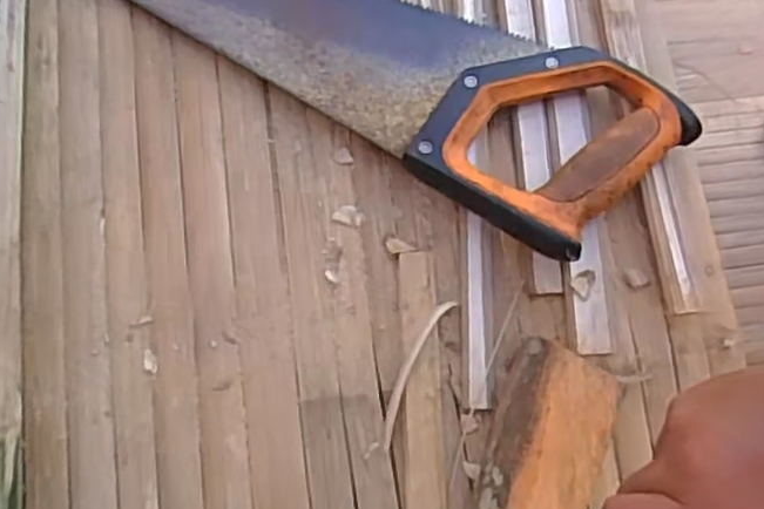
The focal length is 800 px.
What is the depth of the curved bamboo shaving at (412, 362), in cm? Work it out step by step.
Edges: (448, 301), (382, 448)
True span ≈ 9.7 cm
Span in the image = √((448 − 382)² + (448 − 301)²) = 161 px
Depth = focal length × true span ÷ span in the image = 800 × 9.7 ÷ 161 = 48.2 cm
